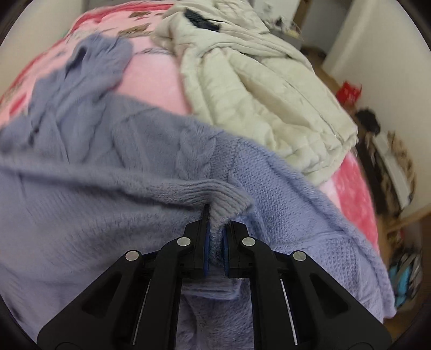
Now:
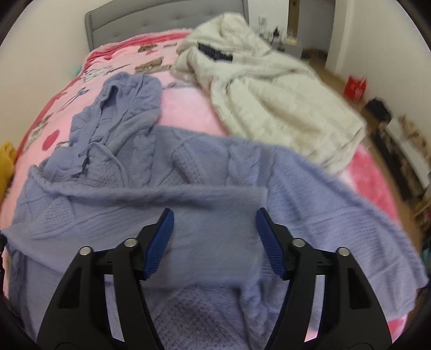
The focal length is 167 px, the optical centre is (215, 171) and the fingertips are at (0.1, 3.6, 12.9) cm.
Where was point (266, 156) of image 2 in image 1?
[222, 154]
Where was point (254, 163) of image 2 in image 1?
[206, 161]
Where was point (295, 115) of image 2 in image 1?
[281, 99]
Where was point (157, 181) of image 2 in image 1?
[93, 160]
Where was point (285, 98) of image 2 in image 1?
[272, 78]
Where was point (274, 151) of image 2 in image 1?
[236, 147]
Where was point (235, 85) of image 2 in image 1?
[213, 55]
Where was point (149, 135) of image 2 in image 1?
[97, 102]
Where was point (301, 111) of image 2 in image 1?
[290, 96]
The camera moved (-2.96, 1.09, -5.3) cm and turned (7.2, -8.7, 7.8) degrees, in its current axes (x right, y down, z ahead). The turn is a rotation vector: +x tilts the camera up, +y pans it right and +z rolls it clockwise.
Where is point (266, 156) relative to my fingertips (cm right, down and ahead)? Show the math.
Match in image 1: (222, 154)
Lens distortion: too large to triangulate
Depth by eye ≈ 17.0 cm
Right of the camera = (x - centre x) · depth / focal length = (266 - 215) · 17.0 / 167 = 5.2 cm
Down from the camera = (y - centre y) · depth / focal length = (156 - 171) · 17.0 / 167 = -1.5 cm
From the fingertips = (right, down, depth) - fingertips = (5.2, -1.5, 17.0) - (0.1, 3.6, 12.9) = (5.1, -5.1, 4.1) cm
Between the fingers? no
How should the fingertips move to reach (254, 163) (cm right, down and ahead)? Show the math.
Match in image 1: (206, 161)
Lens distortion: small
Without the rotation = (206, 161) rotated by (-7.2, 8.7, -7.8) degrees = (232, 182)
Shift in x = 232 - 254 = -22 px
Pixels from centre = 232 - 215 = 17 px
Depth = (focal length · move right - pixels from centre · move ahead) / shift = (167 · (-2.96) - 17 · (-5.3)) / (-22) = (-494.32 - (-90.1)) / (-22) = -404.22 / (-22) = 18.4 cm
Right of the camera = (x - centre x) · depth / focal length = (254 - 215) · 18.4 / 167 = 4.3 cm
Down from the camera = (y - centre y) · depth / focal length = (163 - 171) · 18.4 / 167 = -0.9 cm
From the fingertips = (right, down, depth) - fingertips = (4.3, -0.9, 18.4) - (0.1, 3.6, 12.9) = (4.2, -4.5, 5.5) cm
Between the fingers? no
